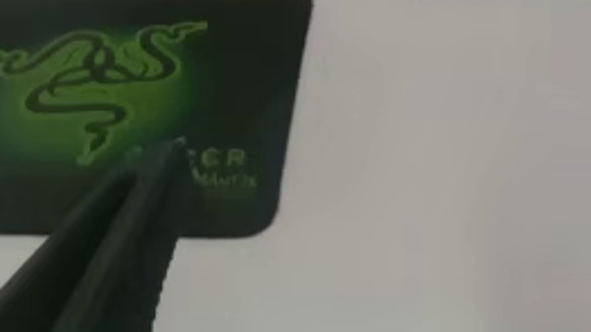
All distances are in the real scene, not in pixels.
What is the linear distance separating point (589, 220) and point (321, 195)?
0.149 meters

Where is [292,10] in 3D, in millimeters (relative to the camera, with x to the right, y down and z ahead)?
(-1, -115, 555)

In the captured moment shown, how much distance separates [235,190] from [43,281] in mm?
325

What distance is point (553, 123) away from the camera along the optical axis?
439 millimetres

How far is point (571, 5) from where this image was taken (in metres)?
0.531

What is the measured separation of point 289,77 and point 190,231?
0.141m

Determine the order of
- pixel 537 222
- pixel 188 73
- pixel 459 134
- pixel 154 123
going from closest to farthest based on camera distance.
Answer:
pixel 537 222
pixel 459 134
pixel 154 123
pixel 188 73

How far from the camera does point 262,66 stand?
505 millimetres

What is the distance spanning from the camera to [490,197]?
0.398 meters

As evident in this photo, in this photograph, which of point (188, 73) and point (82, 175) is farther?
point (188, 73)

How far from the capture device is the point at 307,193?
41.6cm

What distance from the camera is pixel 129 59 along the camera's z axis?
52.4 centimetres

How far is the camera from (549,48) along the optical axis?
1.623 ft

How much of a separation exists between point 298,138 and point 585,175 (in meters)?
0.171

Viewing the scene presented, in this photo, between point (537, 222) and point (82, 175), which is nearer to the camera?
point (537, 222)

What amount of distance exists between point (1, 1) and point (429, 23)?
324 millimetres

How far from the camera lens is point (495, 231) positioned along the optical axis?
0.380 metres

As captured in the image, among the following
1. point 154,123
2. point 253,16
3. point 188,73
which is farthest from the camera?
point 253,16

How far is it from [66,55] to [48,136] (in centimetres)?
8.5

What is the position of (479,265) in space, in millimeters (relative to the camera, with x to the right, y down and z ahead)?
(94, 51, 365)

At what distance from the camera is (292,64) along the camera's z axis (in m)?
0.505

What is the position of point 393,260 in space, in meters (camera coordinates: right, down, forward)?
(0.051, 0.049, 0.374)
